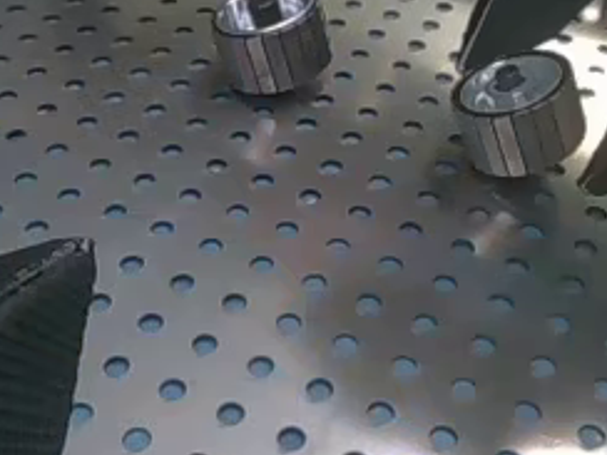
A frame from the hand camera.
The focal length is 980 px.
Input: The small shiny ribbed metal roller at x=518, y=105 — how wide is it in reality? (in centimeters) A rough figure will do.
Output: My estimate is 3cm.
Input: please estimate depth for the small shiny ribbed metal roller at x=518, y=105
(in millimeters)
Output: Maybe 262mm.
